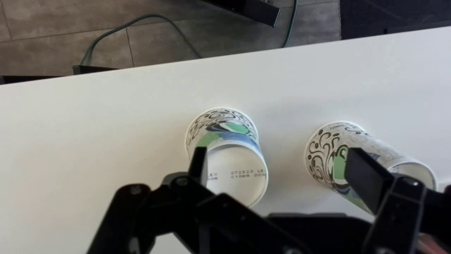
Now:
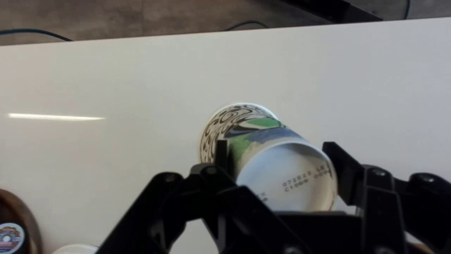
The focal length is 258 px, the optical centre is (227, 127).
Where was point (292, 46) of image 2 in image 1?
[239, 75]
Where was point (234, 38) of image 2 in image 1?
[171, 73]
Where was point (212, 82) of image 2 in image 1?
[154, 125]
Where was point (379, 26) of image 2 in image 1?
[317, 49]
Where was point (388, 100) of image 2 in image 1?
[334, 118]
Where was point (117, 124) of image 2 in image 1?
[30, 196]
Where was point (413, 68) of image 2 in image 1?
[350, 87]
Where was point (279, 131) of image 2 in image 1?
moved
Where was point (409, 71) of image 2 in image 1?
[347, 89]
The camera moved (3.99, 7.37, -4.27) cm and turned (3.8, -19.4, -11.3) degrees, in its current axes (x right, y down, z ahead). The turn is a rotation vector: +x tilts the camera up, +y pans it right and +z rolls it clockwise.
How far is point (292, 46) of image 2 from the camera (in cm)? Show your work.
In image 1: (239, 75)
Lens distortion: small
Without the rotation = (239, 75) rotated by (-3.8, 19.4, 11.3) degrees = (340, 102)
Disparity in y = 102 - 46 = 56 px
Pixels from centre = 102 - 127 = -25 px
Depth = (focal length * move down - pixels from centre * move ahead) / disparity = (258 * 7.37 - (-25) * (-4.27)) / 56 = (1901.46 - 106.75) / 56 = 1794.71 / 56 = 32.0 cm
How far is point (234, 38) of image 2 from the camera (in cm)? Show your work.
In image 1: (171, 73)
Lens distortion: small
Without the rotation = (171, 73) rotated by (-3.8, 19.4, 11.3) degrees = (269, 90)
Disparity in y = 90 - 38 = 52 px
Pixels from centre = 90 - 127 = -37 px
Depth = (focal length * move down - pixels from centre * move ahead) / disparity = (258 * 7.37 - (-37) * (-4.27)) / 52 = (1901.46 - 157.99) / 52 = 1743.47 / 52 = 33.5 cm
